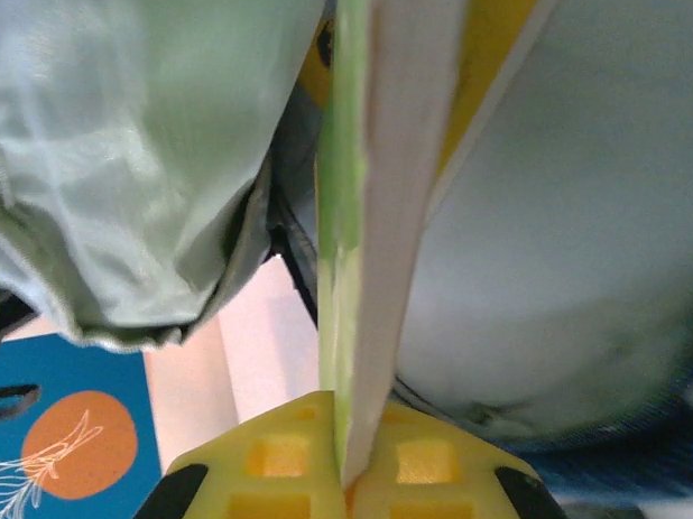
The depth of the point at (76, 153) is 0.147m.
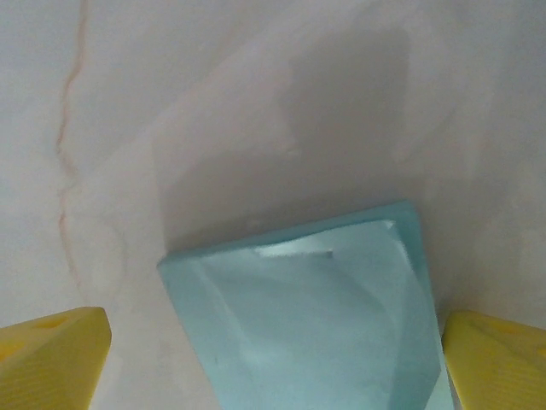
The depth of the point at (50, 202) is 0.109m.
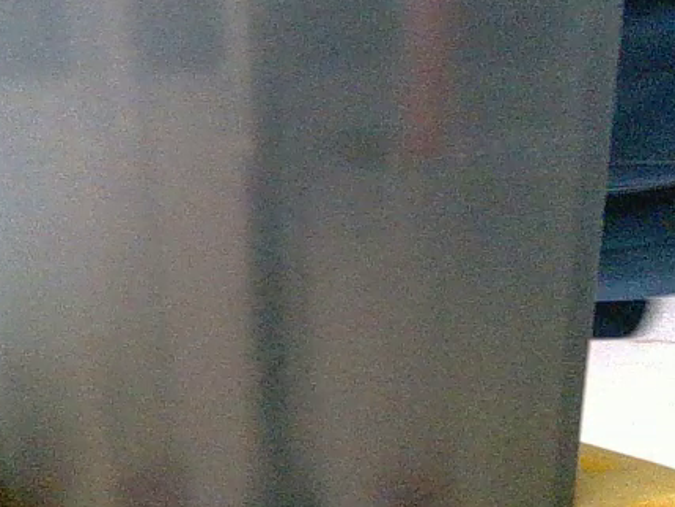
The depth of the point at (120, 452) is 0.063m.
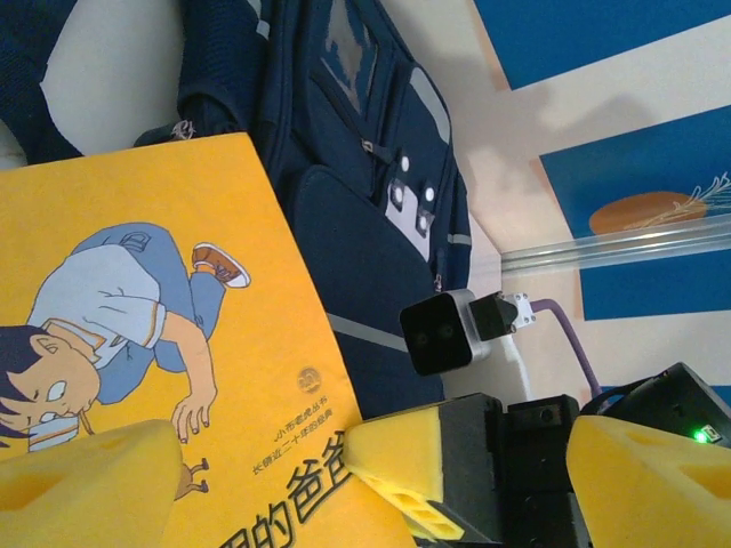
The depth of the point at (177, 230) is 0.160m.
